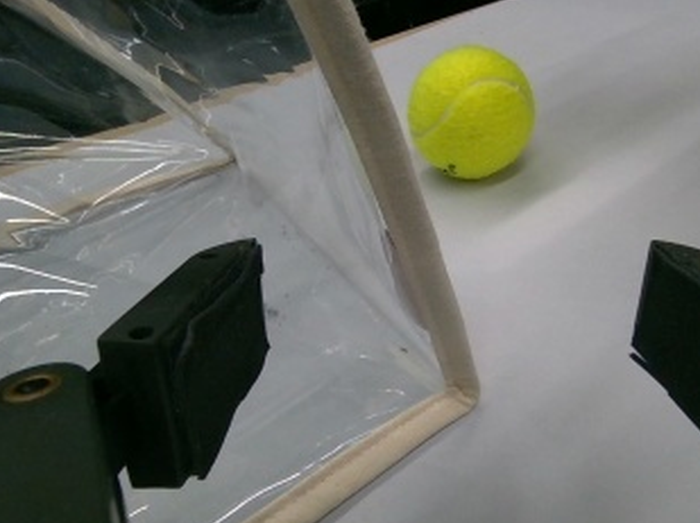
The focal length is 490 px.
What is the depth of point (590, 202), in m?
0.24
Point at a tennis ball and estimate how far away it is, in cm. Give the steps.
Pixel: (472, 96)
Edges: (471, 46), (471, 177)
Size in the image = 177 - 46 = 131 px
Real size ≈ 6.4 cm
Distance from the camera = focal length × real size / size in the image = 490 × 6.4 / 131 = 23.9 cm
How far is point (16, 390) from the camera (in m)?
0.07
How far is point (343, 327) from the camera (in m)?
0.20
